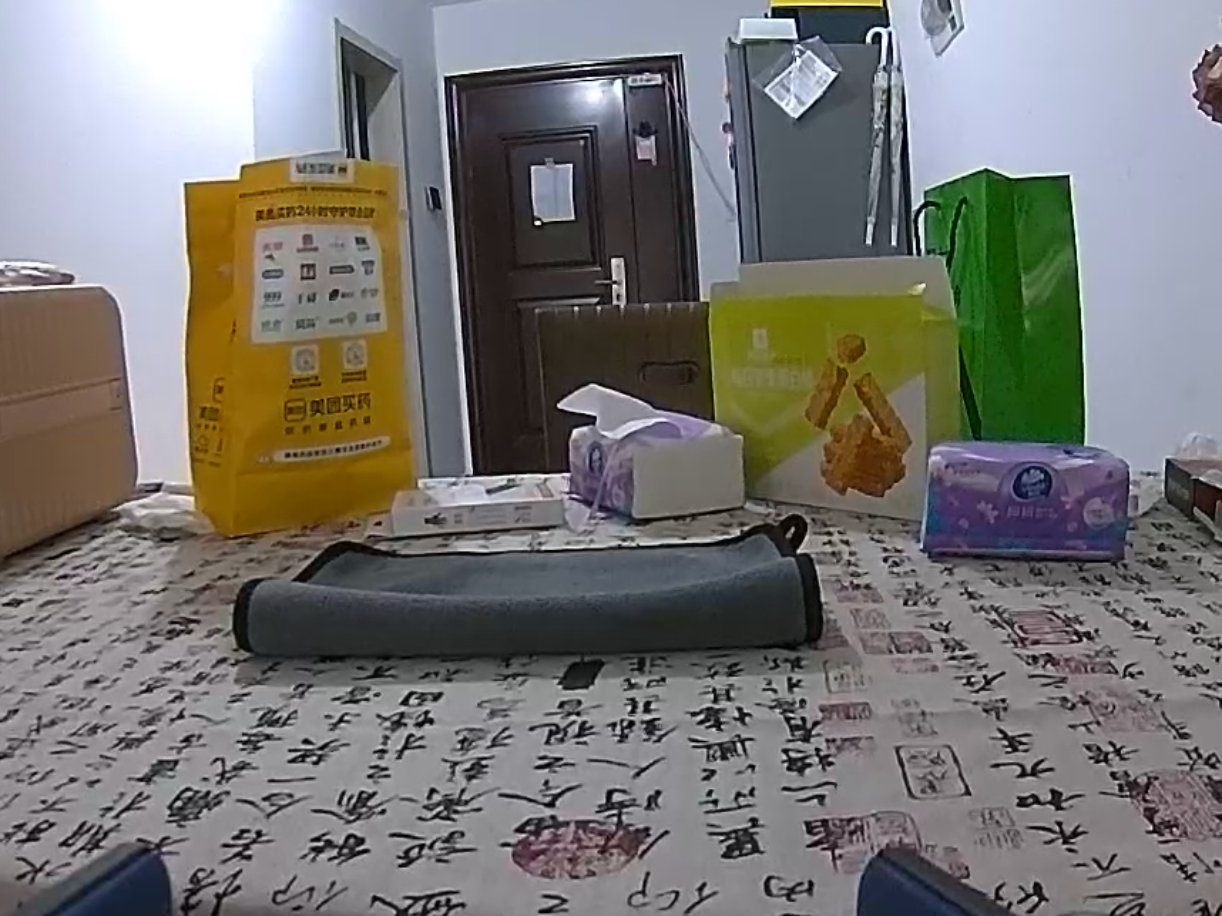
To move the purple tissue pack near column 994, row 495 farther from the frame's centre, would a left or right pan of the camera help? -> left
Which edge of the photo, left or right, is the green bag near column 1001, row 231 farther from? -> left
